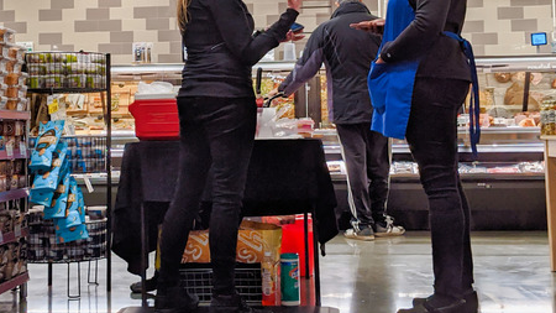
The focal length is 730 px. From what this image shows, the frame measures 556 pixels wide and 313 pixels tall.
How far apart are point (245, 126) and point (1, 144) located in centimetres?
139

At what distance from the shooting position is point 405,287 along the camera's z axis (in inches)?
163

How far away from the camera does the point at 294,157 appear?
11.6 feet

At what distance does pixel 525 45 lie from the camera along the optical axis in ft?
29.3

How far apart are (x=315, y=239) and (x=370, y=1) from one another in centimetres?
605

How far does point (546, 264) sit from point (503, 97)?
225 cm

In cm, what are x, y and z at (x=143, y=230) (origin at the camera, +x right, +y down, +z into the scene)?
(-66, 37, 358)

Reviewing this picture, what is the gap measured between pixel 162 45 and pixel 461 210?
21.9 ft

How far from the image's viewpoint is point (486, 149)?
6580 mm

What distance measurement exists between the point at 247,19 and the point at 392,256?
2.57 meters

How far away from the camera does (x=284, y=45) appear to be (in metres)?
7.09

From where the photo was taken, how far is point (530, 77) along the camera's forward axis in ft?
22.0

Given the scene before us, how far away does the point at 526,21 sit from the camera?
9.07 m

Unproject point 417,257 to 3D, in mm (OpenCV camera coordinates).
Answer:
(940, 686, 5110)

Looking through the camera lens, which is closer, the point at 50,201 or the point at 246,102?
the point at 246,102

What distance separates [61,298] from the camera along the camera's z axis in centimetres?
398

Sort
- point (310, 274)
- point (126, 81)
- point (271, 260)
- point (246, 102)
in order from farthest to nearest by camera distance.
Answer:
point (126, 81) > point (310, 274) > point (271, 260) > point (246, 102)

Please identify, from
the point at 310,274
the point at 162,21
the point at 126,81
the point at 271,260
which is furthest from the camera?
the point at 162,21

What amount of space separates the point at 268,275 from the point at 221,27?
1296mm

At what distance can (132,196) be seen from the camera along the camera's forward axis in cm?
356

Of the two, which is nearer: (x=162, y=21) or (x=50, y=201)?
(x=50, y=201)

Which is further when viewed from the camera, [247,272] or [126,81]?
[126,81]

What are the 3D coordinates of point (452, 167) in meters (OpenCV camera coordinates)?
(0.74, 0.04, 3.18)
